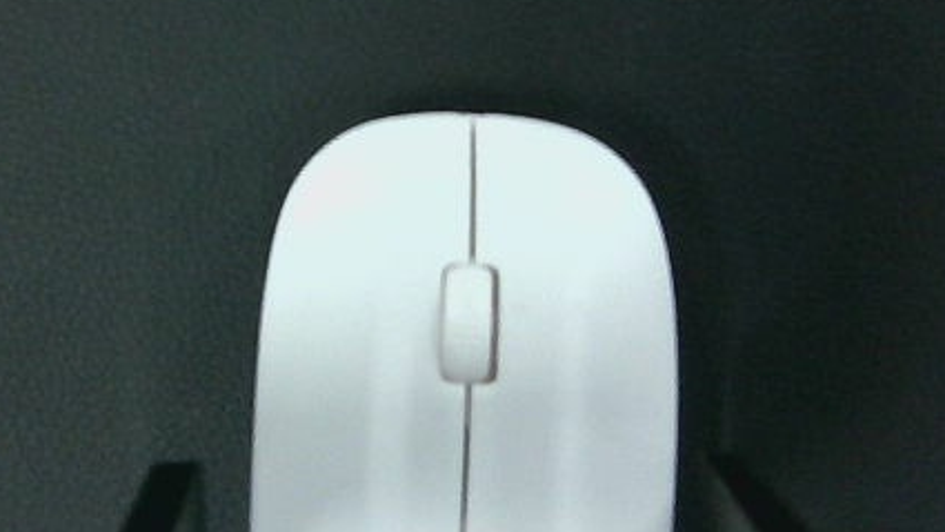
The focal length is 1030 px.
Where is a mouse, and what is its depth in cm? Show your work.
Pixel: (465, 428)
Edges: (256, 386), (677, 386)
Size in pixels = 677 - 256 = 421 px
True size: about 5.8 cm
Depth = focal length * true size / size in pixels = 1030 * 5.8 / 421 = 14.2 cm
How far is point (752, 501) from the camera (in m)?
0.13
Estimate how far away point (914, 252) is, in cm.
16.1
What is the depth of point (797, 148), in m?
0.16
